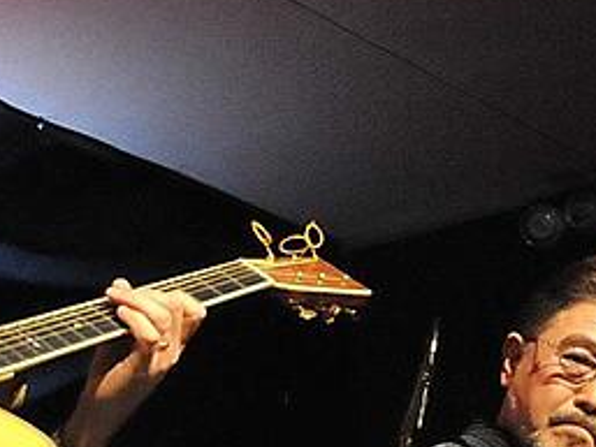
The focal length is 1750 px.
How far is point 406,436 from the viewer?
393 cm

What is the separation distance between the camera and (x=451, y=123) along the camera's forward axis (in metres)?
5.70

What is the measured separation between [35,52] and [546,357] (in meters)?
2.13

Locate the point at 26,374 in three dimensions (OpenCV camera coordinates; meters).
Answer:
(-0.40, 0.22, 2.57)

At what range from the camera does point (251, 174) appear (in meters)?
6.11

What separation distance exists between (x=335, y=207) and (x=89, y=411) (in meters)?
3.77

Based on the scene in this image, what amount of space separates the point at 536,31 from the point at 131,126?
55.9 inches

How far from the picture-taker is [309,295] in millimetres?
3003

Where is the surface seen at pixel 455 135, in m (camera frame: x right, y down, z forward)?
(0.52, -0.29, 5.78)

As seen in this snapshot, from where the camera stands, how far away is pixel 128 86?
5.48 metres

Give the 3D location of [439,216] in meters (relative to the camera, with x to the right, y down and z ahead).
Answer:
(0.52, -0.03, 6.47)

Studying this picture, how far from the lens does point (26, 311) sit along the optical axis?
5.46 m

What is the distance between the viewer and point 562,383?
3726 millimetres

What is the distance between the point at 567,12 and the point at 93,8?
1345 mm

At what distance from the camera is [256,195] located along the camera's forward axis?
6272mm

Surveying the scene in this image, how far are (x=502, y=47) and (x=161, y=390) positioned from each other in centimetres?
166

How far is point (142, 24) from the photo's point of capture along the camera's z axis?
201 inches

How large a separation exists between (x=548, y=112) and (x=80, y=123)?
4.98ft
